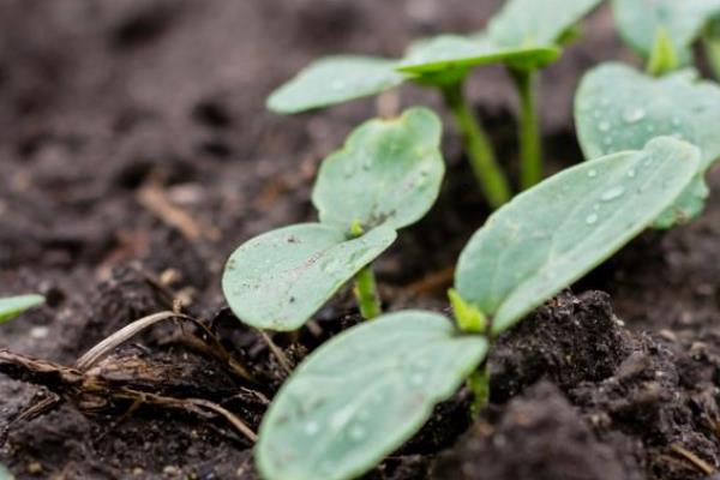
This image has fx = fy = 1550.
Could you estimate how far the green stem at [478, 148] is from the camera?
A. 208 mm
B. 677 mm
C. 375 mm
C. 375 mm

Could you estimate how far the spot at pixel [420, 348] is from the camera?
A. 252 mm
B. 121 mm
A. 252 mm

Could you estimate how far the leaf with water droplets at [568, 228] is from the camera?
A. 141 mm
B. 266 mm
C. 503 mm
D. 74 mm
B. 266 mm

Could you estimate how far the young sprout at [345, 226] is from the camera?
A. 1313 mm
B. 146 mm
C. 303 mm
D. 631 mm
C. 303 mm

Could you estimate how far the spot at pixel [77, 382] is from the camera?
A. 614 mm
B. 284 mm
B. 284 mm

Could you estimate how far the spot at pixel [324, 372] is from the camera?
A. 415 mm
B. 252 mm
B. 252 mm

